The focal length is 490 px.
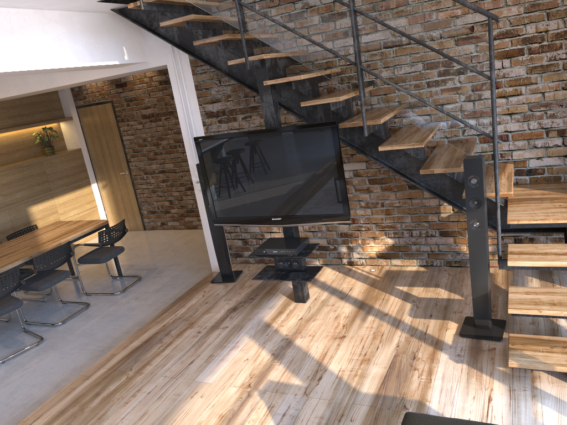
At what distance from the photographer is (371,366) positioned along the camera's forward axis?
3.16m

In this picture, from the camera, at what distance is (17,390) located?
3.97 metres

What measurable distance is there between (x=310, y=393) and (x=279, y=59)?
2.54m

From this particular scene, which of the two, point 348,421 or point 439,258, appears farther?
point 439,258

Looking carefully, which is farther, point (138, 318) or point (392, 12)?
point (138, 318)

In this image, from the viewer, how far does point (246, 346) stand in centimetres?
365

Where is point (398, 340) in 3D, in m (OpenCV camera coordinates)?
(0.80, 0.83, 3.41)

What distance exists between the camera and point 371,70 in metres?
3.18

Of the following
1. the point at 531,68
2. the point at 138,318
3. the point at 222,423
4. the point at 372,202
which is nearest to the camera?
the point at 222,423

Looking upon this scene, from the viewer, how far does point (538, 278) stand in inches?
155

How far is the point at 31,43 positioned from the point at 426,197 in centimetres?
343

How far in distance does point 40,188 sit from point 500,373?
264 inches

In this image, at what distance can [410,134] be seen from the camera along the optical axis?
3.69m

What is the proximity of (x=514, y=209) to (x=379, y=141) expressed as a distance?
3.58ft

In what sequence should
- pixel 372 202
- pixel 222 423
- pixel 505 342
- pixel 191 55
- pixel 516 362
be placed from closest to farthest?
pixel 516 362 < pixel 222 423 < pixel 505 342 < pixel 191 55 < pixel 372 202

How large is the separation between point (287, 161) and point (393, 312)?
1417mm

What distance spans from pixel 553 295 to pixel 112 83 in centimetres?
666

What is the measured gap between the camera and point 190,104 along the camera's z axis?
4.95 m

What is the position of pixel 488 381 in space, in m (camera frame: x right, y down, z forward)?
(1.18, 0.93, 2.84)

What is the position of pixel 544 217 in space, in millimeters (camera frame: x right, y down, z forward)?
(1666, -18, 3140)

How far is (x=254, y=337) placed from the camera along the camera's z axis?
12.4ft

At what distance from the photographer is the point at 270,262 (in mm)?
5174

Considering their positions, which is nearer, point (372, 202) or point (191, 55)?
point (191, 55)
